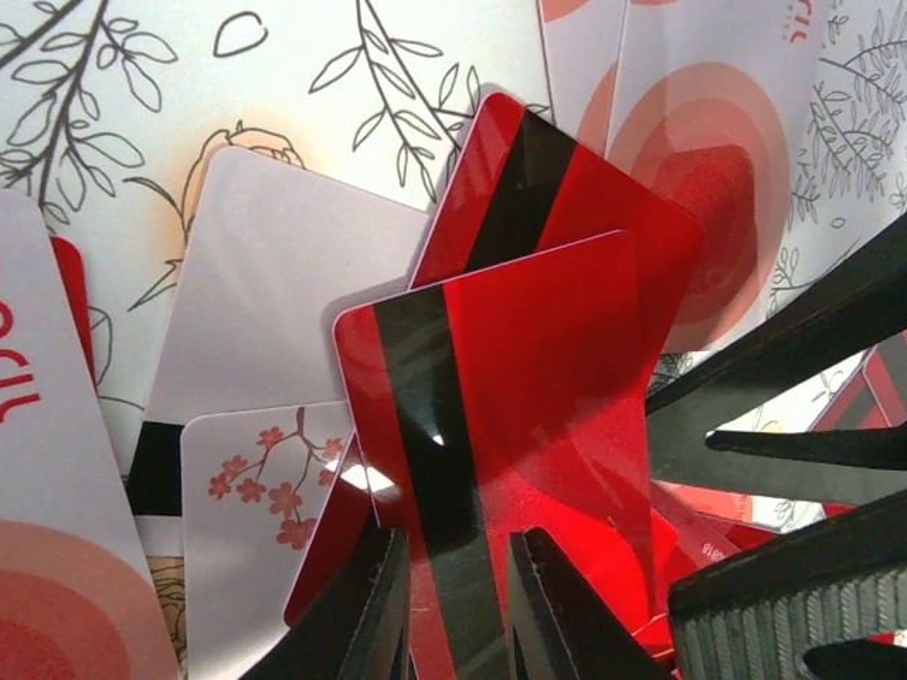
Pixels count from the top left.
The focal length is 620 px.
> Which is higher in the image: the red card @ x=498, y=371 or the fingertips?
The red card @ x=498, y=371 is higher in the image.
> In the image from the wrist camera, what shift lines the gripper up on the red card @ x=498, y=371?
0.6 cm to the right and 2.5 cm up to line up with the red card @ x=498, y=371.
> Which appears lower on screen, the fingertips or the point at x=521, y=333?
In the image, the fingertips appear lower than the point at x=521, y=333.
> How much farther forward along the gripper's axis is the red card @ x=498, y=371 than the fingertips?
About 1.5 cm.
